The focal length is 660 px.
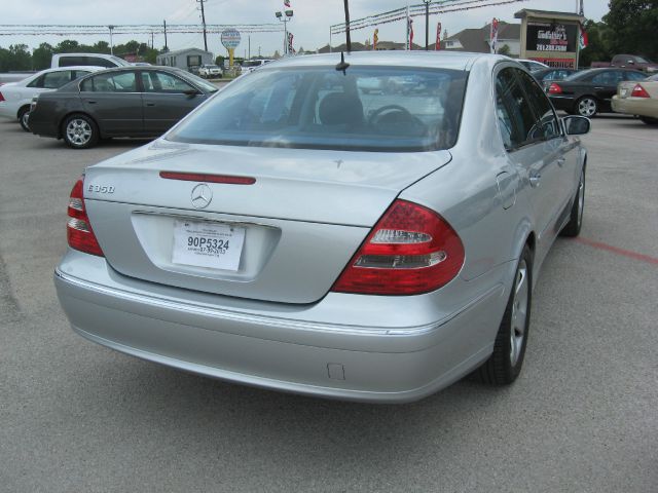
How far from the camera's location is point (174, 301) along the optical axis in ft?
8.33

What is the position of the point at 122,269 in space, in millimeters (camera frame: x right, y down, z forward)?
(-843, 95, 2709)

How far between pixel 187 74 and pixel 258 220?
37.0ft

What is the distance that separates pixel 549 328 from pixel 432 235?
195 centimetres

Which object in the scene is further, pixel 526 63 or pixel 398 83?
pixel 526 63

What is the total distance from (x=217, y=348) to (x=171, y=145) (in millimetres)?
1149

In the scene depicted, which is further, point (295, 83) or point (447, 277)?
point (295, 83)

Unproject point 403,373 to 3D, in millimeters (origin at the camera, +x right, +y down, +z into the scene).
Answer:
(258, 440, 2297)

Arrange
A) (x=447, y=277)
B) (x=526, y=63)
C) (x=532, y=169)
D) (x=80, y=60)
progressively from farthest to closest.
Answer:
(x=526, y=63), (x=80, y=60), (x=532, y=169), (x=447, y=277)

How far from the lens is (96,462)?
2.65m

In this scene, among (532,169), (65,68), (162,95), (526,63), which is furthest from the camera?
(526,63)

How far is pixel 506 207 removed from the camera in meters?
2.87

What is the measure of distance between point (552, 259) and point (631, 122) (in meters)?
14.1

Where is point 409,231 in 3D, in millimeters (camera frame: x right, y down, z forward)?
(278, -51, 2279)

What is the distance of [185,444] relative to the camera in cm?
279

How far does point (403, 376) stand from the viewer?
2.31m

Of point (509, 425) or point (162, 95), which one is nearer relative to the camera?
point (509, 425)

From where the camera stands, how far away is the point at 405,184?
2.36 meters

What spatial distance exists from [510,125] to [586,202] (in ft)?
15.0

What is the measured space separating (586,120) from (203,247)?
357 cm

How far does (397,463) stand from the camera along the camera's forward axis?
2.64 m

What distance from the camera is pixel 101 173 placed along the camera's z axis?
279cm

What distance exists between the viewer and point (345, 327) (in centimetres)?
227
